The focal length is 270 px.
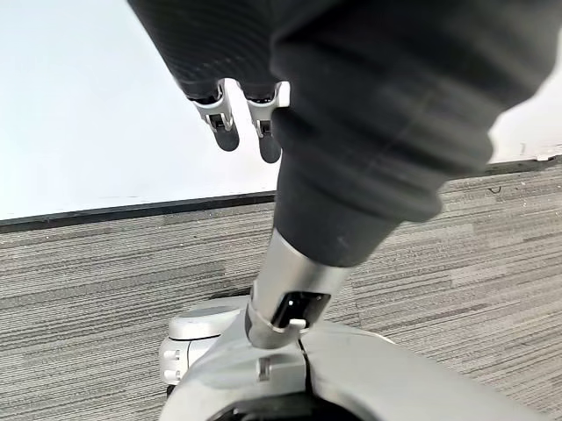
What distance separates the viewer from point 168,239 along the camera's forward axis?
1.776ft

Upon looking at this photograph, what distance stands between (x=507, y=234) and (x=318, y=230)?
0.789 meters

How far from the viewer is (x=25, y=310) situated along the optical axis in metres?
0.486

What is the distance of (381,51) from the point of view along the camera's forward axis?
45mm

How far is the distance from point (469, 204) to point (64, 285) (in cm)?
87.1

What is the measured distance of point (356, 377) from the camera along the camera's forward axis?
0.083m

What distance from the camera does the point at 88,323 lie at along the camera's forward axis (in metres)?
0.497

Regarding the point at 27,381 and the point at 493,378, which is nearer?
the point at 27,381

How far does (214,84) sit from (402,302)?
0.593 metres

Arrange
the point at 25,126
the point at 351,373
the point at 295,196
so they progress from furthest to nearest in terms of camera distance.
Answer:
the point at 25,126, the point at 351,373, the point at 295,196

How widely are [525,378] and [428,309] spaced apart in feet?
0.895

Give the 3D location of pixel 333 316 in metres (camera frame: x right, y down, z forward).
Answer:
(0.092, 0.184, 0.555)

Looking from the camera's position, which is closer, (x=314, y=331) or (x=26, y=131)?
(x=314, y=331)

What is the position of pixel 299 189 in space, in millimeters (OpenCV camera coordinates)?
(3, -8, 63)

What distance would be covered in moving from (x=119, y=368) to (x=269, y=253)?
563 millimetres

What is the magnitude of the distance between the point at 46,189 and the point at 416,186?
1.990ft

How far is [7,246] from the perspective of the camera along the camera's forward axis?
505 mm

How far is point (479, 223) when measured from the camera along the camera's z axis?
2.145ft

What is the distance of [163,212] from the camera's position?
0.555 m

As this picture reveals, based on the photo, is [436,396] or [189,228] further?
[189,228]

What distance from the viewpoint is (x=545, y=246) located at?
67.5 cm

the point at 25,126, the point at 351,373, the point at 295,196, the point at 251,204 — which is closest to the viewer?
the point at 295,196

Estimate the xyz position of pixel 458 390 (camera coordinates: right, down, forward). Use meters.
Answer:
(0.046, 0.044, 0.073)
